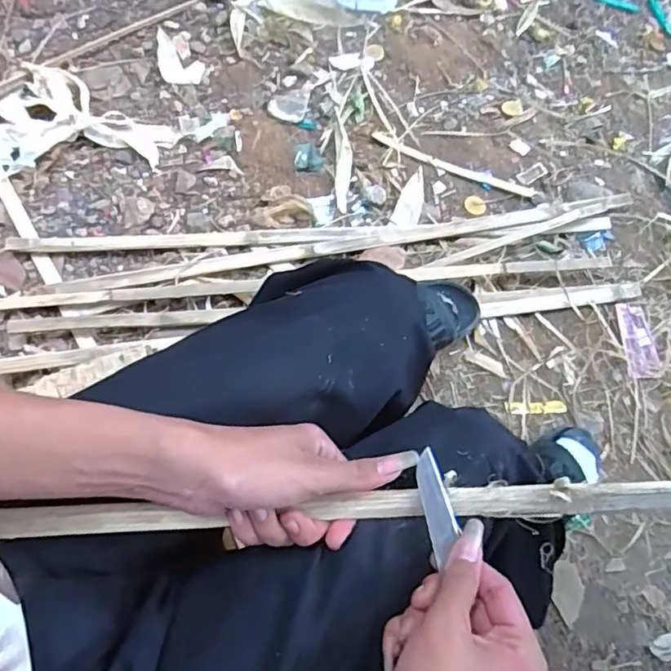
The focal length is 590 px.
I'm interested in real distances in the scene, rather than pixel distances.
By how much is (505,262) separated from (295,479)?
0.718m

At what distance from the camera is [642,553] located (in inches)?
32.10

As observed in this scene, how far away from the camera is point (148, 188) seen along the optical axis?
100.3 cm

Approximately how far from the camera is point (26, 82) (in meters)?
1.035

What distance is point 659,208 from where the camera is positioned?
3.326 feet

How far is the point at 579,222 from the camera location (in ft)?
3.224

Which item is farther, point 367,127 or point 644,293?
point 367,127

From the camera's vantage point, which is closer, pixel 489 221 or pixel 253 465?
pixel 253 465

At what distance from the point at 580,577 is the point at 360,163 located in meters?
0.729

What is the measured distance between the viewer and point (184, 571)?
412mm

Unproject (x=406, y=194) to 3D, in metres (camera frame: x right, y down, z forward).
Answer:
(0.121, -0.238, 0.994)

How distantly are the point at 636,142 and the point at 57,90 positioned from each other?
1.032 meters

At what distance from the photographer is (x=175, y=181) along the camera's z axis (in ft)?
3.314

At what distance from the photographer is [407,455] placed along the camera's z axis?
1.208 feet

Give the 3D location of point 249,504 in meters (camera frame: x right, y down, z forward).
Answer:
(-0.049, 0.096, 0.337)

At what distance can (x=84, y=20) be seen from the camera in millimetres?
1124

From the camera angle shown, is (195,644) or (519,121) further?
(519,121)

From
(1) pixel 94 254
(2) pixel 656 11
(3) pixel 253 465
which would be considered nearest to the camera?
(3) pixel 253 465

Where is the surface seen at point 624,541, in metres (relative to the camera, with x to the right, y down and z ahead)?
(0.401, 0.286, 0.818)

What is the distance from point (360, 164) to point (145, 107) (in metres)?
0.407

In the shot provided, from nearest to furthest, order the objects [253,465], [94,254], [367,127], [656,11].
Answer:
1. [253,465]
2. [94,254]
3. [367,127]
4. [656,11]

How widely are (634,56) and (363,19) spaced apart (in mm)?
523

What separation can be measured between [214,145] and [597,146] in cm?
68.5
